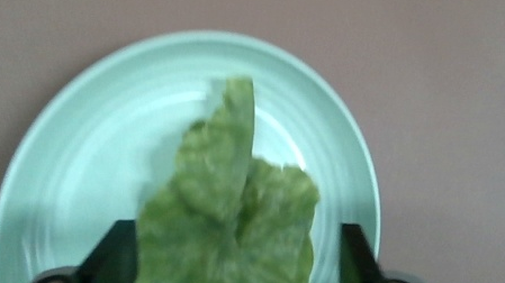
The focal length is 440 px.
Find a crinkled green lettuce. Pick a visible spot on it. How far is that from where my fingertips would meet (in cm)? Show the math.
Where the fingertips would meet: pixel (238, 251), depth ≈ 16.4 cm
Crinkled green lettuce: pixel (225, 255), depth ≈ 20.5 cm
Ahead = object depth - fingertip depth = 20.5 - 16.4 = 4.1 cm
Right of the fingertips ≈ -0.9 cm
Down from the fingertips ≈ 1.7 cm
Straight-line distance = √(ahead² + right² + down²) = √(4.1² + (-0.9)² + 1.7²) = 4.5 cm
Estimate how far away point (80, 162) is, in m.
0.205
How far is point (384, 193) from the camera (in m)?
0.291
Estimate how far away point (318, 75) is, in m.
0.281
